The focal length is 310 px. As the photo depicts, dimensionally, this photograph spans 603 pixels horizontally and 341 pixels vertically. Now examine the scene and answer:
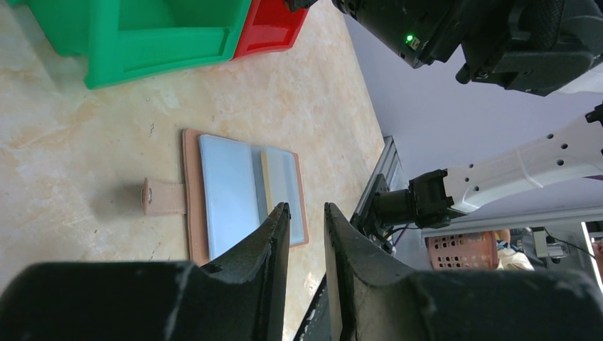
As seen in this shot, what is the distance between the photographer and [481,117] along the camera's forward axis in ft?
2.385

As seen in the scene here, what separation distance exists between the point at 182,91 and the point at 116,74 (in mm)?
83

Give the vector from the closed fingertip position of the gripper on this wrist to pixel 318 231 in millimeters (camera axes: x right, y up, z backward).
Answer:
(14, -56, -233)

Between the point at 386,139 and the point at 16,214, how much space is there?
2.472 ft

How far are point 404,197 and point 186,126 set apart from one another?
0.403 metres

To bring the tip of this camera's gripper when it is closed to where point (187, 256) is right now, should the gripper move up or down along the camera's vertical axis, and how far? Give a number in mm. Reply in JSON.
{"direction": "down", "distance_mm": 40}

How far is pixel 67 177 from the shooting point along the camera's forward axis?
160mm

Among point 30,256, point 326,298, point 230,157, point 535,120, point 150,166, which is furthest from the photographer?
point 535,120

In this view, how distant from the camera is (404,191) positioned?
0.543 meters

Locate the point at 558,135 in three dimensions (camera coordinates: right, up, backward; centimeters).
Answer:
(30.3, 4.2, -36.5)

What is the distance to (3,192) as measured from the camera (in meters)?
0.137

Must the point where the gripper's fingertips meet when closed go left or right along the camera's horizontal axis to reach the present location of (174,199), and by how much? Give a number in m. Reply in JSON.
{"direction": "left", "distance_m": 0.091}

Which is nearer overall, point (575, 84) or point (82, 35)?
point (82, 35)

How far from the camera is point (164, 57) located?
0.600 ft

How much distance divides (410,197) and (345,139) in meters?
0.150

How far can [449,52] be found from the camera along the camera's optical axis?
187 mm

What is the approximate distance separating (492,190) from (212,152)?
38.3cm

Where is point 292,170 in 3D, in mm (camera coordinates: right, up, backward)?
(-15, 0, -330)

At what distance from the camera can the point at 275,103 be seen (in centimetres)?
35.4

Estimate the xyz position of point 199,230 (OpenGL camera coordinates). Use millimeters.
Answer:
(-76, -43, -219)

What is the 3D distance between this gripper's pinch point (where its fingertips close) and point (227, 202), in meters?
0.111

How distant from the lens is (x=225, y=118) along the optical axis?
27.6cm

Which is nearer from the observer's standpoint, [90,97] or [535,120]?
[90,97]

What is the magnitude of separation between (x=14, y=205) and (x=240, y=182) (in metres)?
0.143

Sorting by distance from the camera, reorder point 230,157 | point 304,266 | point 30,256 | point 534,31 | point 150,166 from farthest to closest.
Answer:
1. point 304,266
2. point 230,157
3. point 150,166
4. point 534,31
5. point 30,256

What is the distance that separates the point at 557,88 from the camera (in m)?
0.191

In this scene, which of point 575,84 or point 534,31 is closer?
point 534,31
